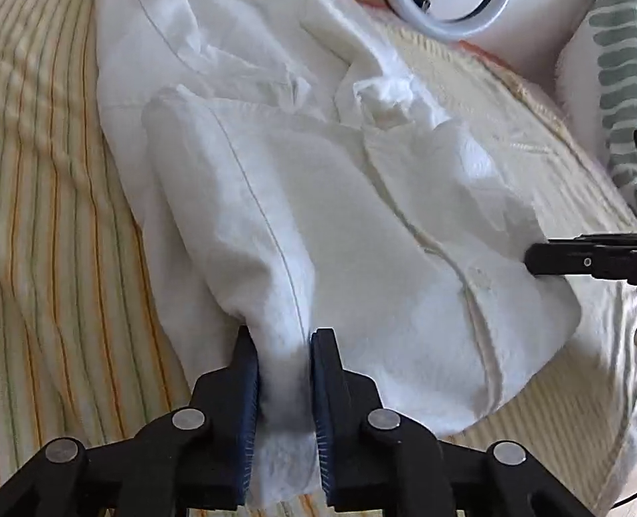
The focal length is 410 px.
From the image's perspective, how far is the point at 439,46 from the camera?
437mm

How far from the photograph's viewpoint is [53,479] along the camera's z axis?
54 millimetres

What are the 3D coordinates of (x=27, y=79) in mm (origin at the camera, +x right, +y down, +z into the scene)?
(-144, -89, 152)

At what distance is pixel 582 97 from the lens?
0.64m

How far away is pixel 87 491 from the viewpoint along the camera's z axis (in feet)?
0.19

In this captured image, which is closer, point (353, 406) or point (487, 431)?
point (353, 406)

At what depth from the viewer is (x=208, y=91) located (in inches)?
7.23

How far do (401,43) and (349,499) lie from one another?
0.43 meters

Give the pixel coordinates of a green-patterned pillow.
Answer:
(623, 68)

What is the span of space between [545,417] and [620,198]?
1.863ft

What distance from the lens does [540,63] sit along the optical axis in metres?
0.74

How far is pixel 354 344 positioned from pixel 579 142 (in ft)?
2.17

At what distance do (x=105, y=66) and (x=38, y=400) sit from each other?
0.523 feet

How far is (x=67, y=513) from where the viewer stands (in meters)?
0.05

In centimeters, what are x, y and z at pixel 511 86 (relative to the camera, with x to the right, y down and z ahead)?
(27.8, -23.7, 49.7)

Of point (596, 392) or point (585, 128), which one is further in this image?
point (585, 128)

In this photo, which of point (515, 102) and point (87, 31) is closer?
point (87, 31)

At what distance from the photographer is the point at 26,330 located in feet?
0.34
